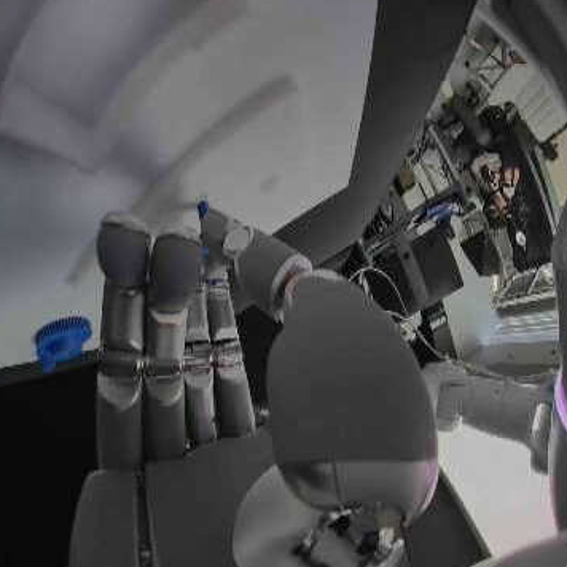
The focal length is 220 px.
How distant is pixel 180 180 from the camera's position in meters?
0.107

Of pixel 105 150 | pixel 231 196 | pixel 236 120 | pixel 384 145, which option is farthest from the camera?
pixel 384 145

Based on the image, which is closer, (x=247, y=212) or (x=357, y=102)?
(x=357, y=102)

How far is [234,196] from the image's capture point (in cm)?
15.0

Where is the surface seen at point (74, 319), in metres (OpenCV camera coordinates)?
(-0.195, 0.022, 0.135)

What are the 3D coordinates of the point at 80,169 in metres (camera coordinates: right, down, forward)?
(-0.085, -0.043, 0.060)

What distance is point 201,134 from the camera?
0.090 meters

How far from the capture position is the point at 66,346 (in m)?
0.134

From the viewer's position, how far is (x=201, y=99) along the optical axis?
75 millimetres

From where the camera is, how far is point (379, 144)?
19.6cm

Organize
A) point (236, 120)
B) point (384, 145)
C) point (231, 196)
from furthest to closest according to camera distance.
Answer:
point (384, 145) → point (231, 196) → point (236, 120)

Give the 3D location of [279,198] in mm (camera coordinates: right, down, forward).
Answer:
(-3, -62, 188)

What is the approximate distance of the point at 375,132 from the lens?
17.6cm

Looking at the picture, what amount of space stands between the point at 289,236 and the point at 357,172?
0.393ft

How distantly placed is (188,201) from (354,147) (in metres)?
0.145

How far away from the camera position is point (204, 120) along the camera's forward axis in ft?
0.279

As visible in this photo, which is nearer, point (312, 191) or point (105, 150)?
point (105, 150)

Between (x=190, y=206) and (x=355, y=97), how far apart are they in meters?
0.126

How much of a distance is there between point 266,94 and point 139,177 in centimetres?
7.2

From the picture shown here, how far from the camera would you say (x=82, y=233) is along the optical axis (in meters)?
0.085

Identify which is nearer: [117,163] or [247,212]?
[117,163]

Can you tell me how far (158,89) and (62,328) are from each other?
7.44 inches

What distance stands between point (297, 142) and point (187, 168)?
0.074 metres
